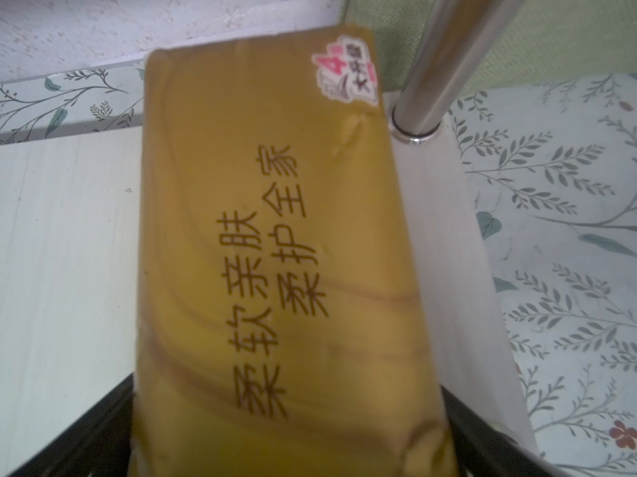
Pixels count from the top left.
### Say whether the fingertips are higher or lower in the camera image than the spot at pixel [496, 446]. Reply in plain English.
In the camera image, the fingertips appear higher than the spot at pixel [496, 446].

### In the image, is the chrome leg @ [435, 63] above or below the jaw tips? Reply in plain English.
In the image, the chrome leg @ [435, 63] is above the jaw tips.

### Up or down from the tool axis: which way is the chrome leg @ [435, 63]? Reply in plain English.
To aim directly at the chrome leg @ [435, 63], the end effector must shift, in its own frame, up.

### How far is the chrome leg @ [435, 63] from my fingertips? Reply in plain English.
The gap from the gripper tips to the chrome leg @ [435, 63] is around 13.9cm.

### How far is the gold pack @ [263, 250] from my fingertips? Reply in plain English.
The gap from the gripper tips to the gold pack @ [263, 250] is around 5.7cm.

